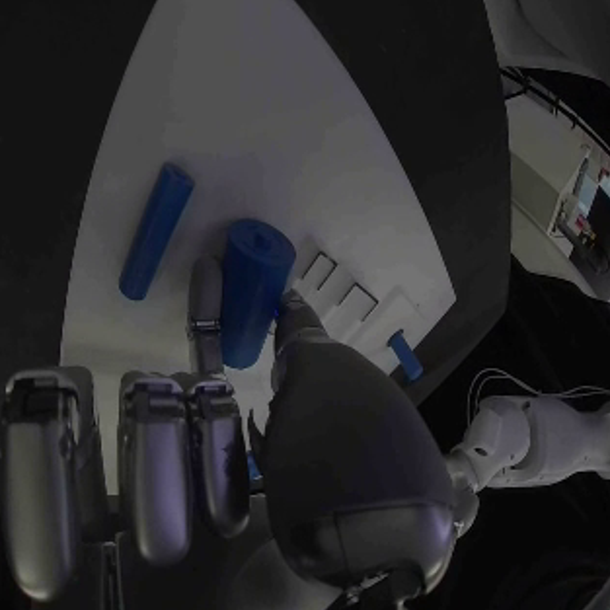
Is point [248, 266] or is point [264, 363] the farther one from the camera?
=> Point [264, 363]
Who's farther from the camera here, point [106, 92] or point [188, 207]?
=> Point [188, 207]
How far is point [106, 137] from where the picture was taken? (in millimetres)
=> 74 millimetres
Figure out whether point [209, 195] or point [392, 114] is nearer the camera.
=> Point [209, 195]
